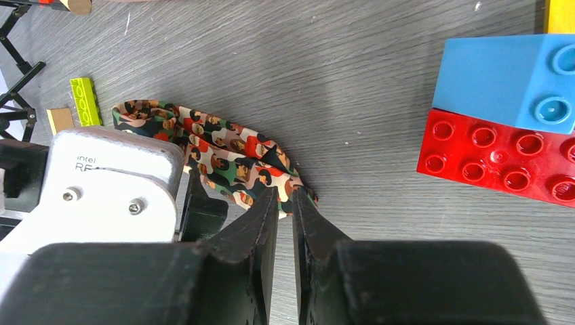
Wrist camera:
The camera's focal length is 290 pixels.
- Does a forward move of 31 centimetres leave the gripper's fingertips short of the wooden block @ (60, 118)? Reply YES or NO.
= NO
- Relative to the wooden block @ (60, 118), is the red block @ (484, 154) farther from or closer to the camera?
= closer
- Against the red block @ (484, 154), is the wooden block @ (60, 118) positioned right or left in this shot?
= left
